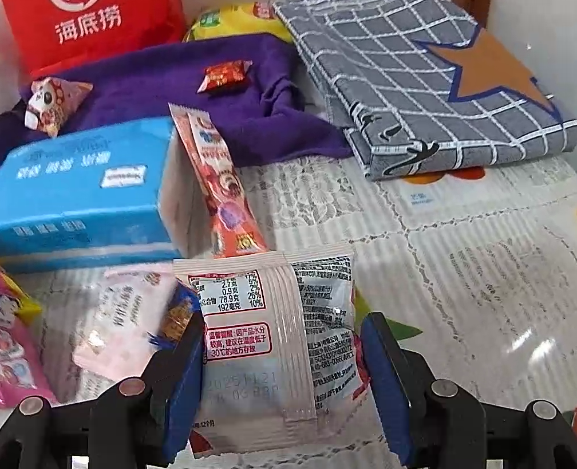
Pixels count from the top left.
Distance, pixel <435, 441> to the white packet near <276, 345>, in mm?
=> 55 millimeters or so.
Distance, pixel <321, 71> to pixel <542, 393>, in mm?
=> 289 millimeters or so.
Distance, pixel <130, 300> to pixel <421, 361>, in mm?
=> 152 millimeters or so.
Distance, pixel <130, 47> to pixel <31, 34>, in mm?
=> 148 millimeters or so.
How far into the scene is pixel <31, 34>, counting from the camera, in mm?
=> It's 310 millimeters away.
